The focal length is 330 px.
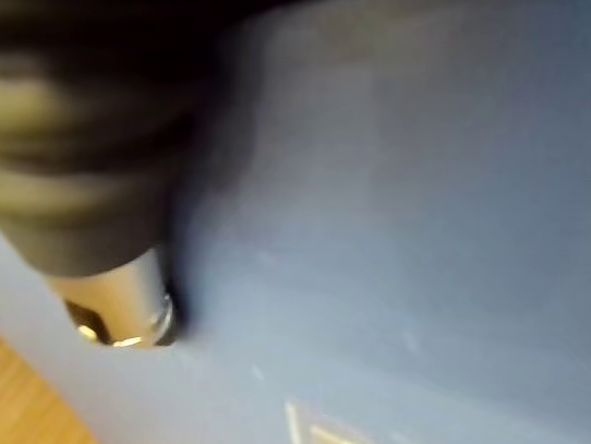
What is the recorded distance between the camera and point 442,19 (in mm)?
67

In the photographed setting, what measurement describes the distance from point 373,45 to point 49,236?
0.078 m

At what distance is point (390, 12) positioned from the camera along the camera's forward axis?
6.9 cm

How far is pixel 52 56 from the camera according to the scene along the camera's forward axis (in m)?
0.046

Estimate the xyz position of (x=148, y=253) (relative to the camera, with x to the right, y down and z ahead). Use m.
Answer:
(-0.040, 0.009, 0.087)

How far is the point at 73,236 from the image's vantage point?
66 millimetres

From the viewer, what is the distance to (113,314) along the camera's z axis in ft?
0.306

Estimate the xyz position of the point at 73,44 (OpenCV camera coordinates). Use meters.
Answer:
(-0.031, -0.025, 0.045)

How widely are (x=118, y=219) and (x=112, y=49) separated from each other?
33 mm

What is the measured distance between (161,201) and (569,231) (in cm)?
8.8

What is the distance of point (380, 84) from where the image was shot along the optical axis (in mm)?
75

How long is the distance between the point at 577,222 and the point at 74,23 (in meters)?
0.096

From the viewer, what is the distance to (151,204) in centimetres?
7.0

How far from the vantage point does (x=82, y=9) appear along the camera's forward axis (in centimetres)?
4.4

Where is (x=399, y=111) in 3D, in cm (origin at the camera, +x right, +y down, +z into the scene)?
(2.3, -2.4, 7.6)

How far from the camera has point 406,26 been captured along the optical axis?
7.0cm

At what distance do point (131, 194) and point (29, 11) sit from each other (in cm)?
3.1
